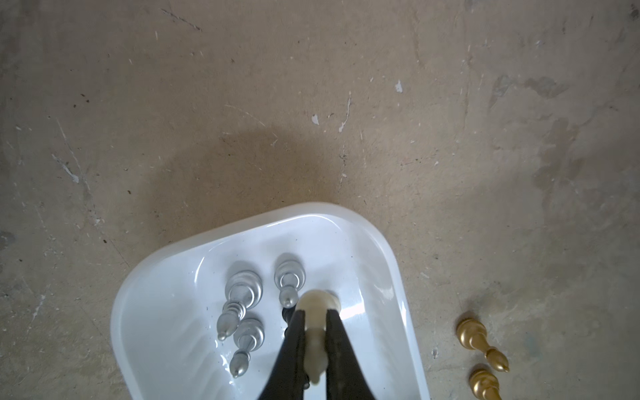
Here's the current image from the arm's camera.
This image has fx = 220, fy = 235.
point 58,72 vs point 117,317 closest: Point 117,317.
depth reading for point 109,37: 16.5 cm.
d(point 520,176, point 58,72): 37.6 cm.
